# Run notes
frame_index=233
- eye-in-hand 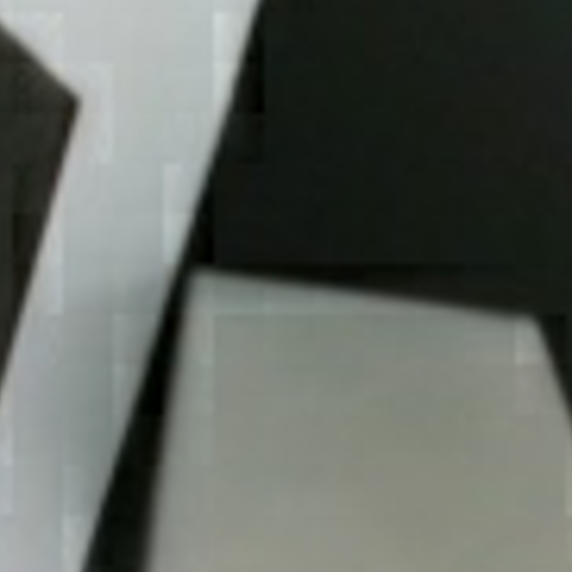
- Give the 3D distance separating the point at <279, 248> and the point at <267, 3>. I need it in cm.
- Looks like 1.2cm.
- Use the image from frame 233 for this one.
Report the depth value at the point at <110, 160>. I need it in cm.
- 8.7cm.
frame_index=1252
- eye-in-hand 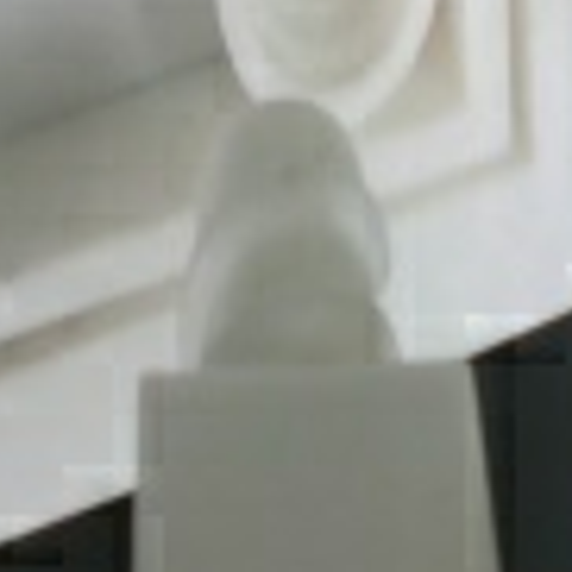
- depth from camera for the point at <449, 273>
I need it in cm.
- Estimated at 17.0cm.
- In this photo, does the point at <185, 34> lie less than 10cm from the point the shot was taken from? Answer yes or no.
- no
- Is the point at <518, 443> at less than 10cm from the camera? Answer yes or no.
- no
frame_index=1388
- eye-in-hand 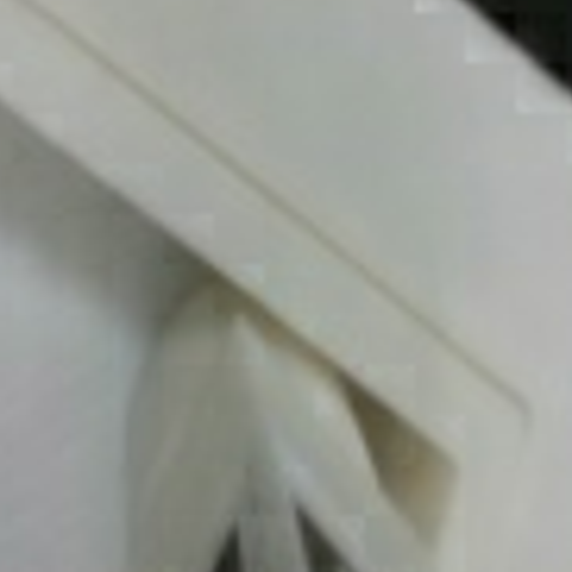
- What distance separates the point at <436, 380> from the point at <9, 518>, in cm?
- Just about 6.5cm.
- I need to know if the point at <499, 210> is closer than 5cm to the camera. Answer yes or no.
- no
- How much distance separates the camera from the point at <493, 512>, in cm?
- Approximately 12.9cm.
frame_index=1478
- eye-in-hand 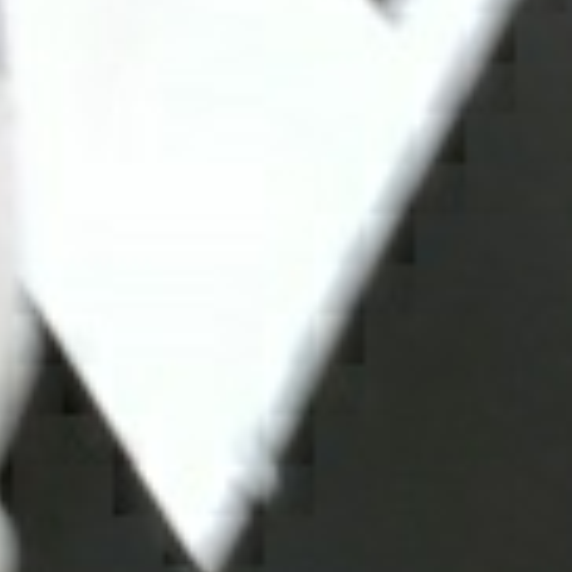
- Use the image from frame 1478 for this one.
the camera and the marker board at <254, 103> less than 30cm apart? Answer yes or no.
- yes
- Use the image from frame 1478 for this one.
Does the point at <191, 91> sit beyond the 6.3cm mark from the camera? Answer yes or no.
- yes
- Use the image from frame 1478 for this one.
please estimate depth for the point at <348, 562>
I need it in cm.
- Roughly 14.8cm from the viewpoint.
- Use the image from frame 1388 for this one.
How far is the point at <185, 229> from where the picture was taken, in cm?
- It's roughly 11.7cm from the lens.
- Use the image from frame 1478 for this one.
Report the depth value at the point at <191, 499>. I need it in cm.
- Around 14.5cm.
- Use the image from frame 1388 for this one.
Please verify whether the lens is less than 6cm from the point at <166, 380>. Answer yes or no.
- no
